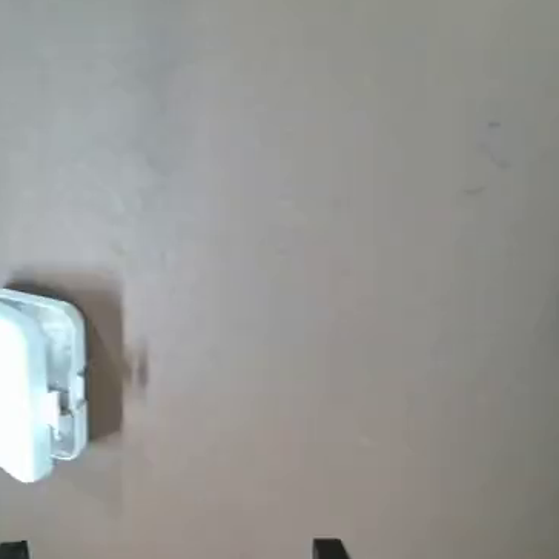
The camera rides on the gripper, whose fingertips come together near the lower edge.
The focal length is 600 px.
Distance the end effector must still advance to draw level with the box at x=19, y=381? 19.3 cm
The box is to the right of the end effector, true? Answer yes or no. no
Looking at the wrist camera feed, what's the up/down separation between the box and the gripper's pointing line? up: 1.2 cm
